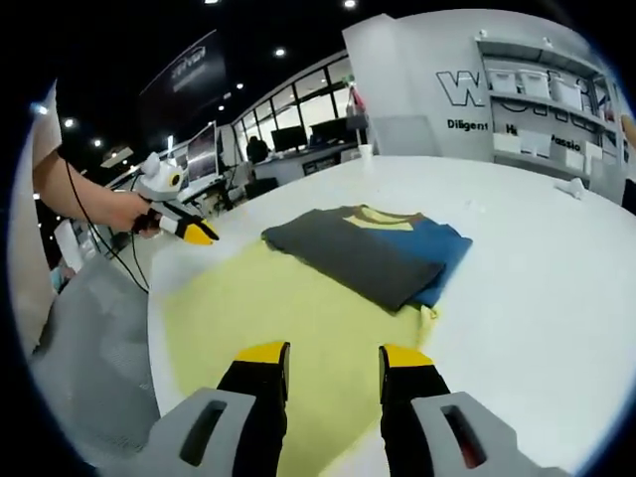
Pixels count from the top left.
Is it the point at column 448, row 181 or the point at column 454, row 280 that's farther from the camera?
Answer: point at column 448, row 181
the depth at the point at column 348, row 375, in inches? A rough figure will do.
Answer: 6
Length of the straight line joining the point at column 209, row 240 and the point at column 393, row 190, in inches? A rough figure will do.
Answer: 17
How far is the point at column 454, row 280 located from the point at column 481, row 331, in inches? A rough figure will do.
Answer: 3
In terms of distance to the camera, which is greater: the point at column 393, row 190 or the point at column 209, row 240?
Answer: point at column 393, row 190
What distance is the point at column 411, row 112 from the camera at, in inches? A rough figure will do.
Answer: 80
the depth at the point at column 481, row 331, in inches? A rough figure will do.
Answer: 6
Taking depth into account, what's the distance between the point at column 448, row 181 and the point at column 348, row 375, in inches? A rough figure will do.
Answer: 23
